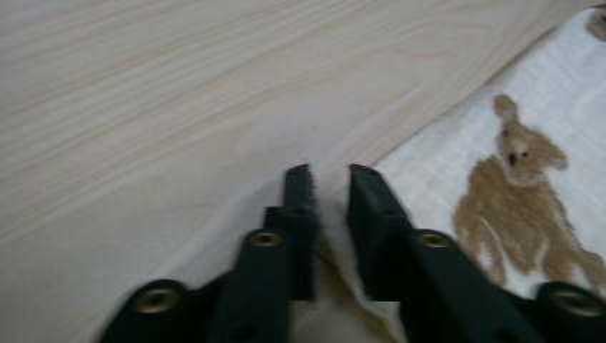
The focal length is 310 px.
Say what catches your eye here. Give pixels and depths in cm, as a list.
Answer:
- cloth (459, 143): 11.8 cm

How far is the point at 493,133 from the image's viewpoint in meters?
0.124

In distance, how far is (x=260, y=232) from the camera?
7.2 centimetres

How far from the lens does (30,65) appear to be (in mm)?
140

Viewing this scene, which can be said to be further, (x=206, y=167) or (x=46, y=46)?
(x=46, y=46)

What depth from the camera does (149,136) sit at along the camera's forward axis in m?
0.126

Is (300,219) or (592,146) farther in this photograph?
(592,146)

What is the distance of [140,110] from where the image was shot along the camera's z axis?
0.434ft

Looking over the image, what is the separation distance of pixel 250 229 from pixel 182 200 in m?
0.028

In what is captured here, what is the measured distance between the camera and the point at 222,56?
15.2cm

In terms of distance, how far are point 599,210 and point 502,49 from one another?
0.105 m

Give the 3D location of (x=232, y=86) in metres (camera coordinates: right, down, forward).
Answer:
(-0.033, -0.039, 0.142)

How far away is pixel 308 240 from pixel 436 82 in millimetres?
119

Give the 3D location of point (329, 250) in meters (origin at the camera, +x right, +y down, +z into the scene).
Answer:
(0.008, 0.023, 0.092)

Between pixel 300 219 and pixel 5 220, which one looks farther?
pixel 5 220

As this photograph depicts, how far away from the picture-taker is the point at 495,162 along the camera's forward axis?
11.3cm

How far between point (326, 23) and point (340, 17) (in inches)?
0.41

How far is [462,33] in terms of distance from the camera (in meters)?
0.175
